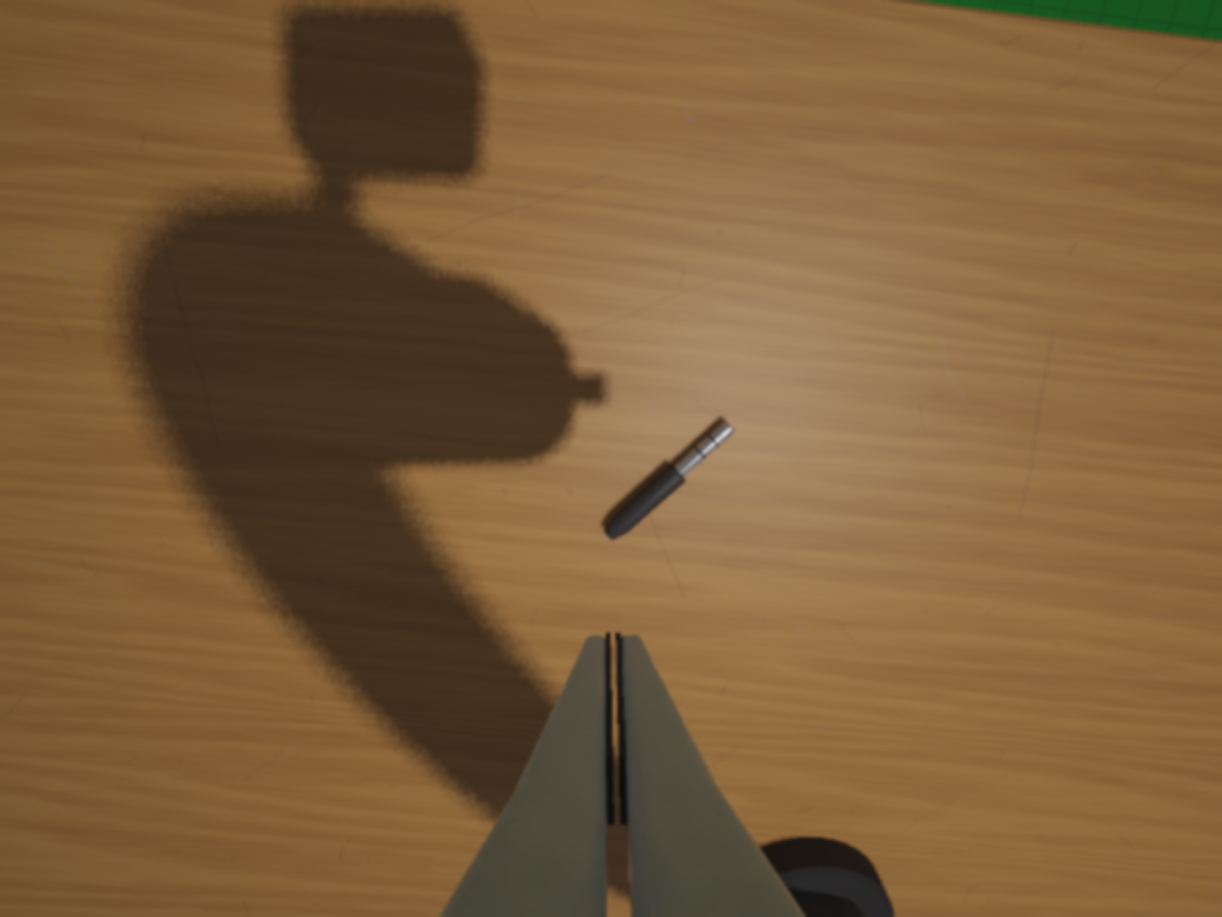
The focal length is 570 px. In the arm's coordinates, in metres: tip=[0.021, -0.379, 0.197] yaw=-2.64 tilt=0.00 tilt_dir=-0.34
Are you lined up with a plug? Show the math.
Plug: at (663, 484)
Where the gripper would land: (610, 474)
Error right in the picture ≈ 0.022 m
Error up in the picture ≈ -0.001 m
Picture right, in the arm's axes = (cos(yaw), sin(yaw)) = (cos(-2.64), sin(-2.64)) = (-0.877, -0.481)
Picture up, in the arm's axes = (-sin(yaw), cos(yaw)) = (0.481, -0.877)
Move = error right * picture right + error up * picture up = 0.022 * (-0.877, -0.481) + (-0.001) * (0.481, -0.877) = (-0.020, -0.010) m
Goal = tip + move = (0.021, -0.379) + (-0.020, -0.010) = (0.001, -0.389) m
Distance to move = sqrt((-0.020)^2 + (-0.010)^2) = 0.022 m
Lined up (within 0.02 m)? 0.022 >= 0.02, so no
